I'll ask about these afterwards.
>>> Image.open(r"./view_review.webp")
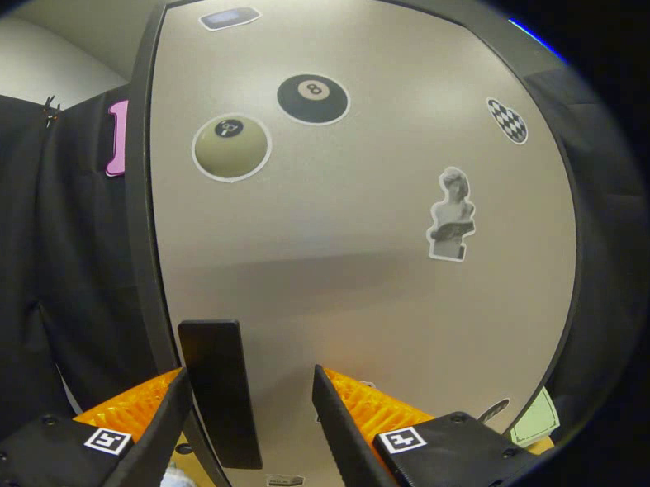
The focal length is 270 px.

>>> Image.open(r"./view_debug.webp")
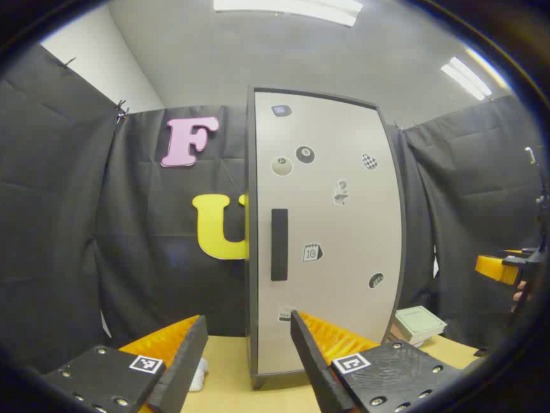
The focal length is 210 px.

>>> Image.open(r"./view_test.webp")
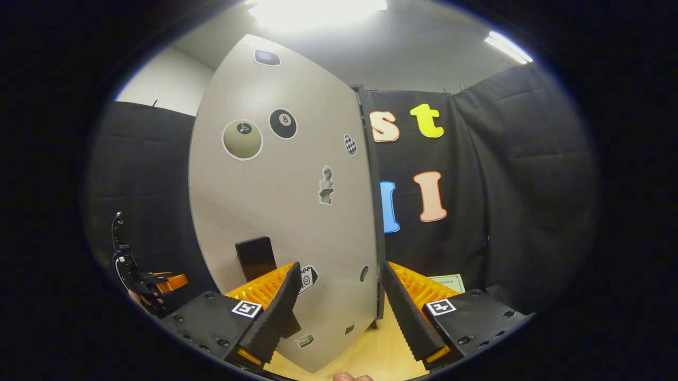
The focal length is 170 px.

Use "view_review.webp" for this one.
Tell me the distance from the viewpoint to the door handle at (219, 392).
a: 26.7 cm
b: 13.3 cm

b

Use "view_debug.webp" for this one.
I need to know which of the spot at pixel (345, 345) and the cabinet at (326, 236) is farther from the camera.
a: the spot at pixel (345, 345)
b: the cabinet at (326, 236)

b

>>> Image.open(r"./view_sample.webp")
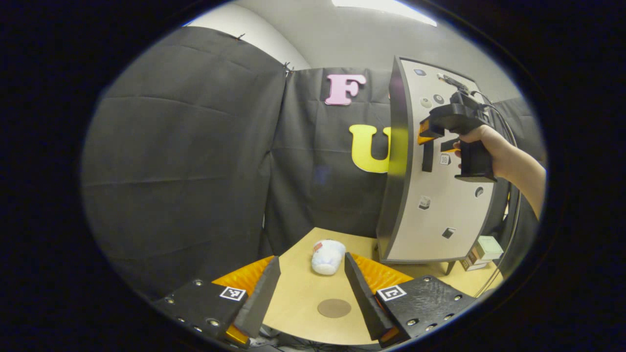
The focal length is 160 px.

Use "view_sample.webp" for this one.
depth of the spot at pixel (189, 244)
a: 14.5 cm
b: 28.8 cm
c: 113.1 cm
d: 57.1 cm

d

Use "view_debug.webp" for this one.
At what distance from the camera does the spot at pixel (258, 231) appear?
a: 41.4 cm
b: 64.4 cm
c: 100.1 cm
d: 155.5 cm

a

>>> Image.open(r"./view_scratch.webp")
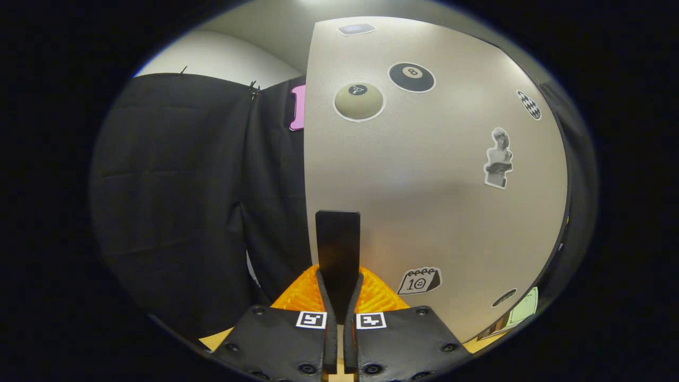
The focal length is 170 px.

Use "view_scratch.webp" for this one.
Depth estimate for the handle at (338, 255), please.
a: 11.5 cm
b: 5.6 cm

a

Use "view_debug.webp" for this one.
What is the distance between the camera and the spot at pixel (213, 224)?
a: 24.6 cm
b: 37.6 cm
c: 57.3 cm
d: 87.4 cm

d

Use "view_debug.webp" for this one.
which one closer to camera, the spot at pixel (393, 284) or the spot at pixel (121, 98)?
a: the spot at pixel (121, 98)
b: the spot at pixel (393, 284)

b

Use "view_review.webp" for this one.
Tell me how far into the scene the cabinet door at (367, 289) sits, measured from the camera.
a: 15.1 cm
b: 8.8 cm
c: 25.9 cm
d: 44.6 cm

a

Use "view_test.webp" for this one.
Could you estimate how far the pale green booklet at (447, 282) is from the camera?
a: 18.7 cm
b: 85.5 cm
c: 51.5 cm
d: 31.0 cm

c

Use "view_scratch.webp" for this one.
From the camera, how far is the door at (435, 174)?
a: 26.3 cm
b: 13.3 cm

b

